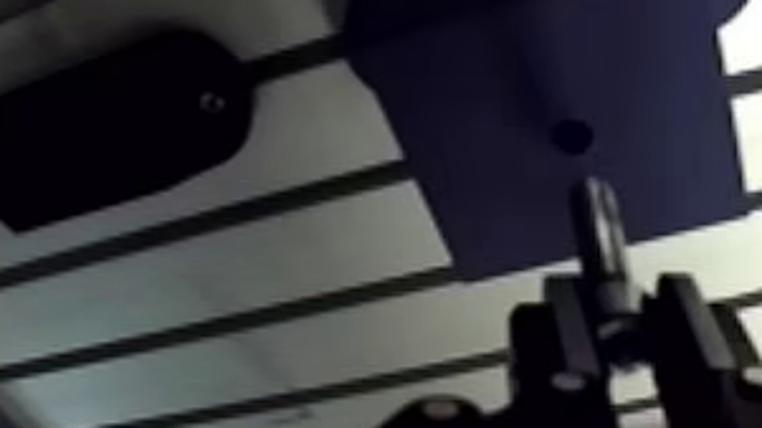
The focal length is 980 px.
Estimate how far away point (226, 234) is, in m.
0.334
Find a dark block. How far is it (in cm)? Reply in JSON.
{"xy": [507, 8], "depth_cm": 19.5}
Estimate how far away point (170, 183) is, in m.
0.292
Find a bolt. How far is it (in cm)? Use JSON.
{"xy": [601, 246], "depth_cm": 19.1}
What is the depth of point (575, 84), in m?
0.207
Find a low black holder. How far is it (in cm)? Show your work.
Pixel: (112, 125)
Opposite edges: (87, 60), (143, 196)
Apparent size = sqrt((143 - 87)**2 + (196 - 60)**2) = 147 px
Actual size ~ 4.6 cm
Distance from the camera = focal length * actual size / apparent size = 980 * 4.6 / 147 = 30.7 cm
